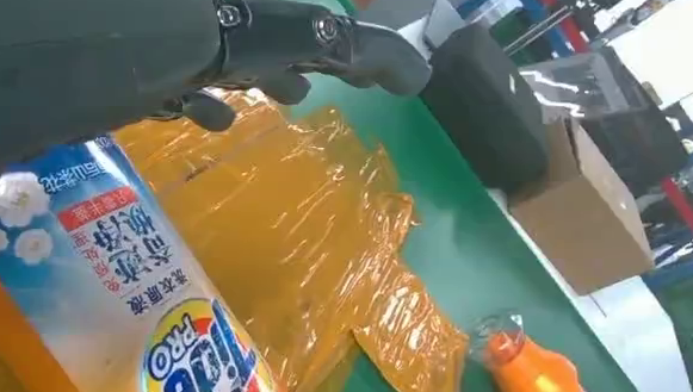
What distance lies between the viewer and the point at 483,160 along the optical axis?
760 mm

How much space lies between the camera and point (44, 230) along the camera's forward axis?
0.574ft

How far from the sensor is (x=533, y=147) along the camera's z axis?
0.75m

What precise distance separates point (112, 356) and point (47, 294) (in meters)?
0.03

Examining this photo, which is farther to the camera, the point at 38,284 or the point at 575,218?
the point at 575,218

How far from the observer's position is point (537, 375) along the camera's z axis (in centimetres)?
47.7

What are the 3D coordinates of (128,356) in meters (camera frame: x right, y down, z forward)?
(-0.079, 0.058, 0.176)

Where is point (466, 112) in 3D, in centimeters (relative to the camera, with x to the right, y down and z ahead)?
(16.7, -11.6, 73.4)

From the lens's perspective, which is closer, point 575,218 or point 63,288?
point 63,288

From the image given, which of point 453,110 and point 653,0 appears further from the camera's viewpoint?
point 653,0

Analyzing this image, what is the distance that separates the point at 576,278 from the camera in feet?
2.77

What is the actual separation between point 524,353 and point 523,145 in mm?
348

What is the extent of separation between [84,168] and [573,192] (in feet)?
2.37

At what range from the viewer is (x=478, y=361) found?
19.50 inches

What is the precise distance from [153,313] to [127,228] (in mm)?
36

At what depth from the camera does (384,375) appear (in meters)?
0.38

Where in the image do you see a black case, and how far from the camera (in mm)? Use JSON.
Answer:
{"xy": [493, 101], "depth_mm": 721}

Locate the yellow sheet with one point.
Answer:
[301, 210]

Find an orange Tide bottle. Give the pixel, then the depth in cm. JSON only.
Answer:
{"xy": [160, 350], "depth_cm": 18.5}

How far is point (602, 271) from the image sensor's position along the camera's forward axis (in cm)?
82.7

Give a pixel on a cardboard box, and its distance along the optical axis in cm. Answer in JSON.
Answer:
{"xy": [576, 210], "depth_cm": 78.3}
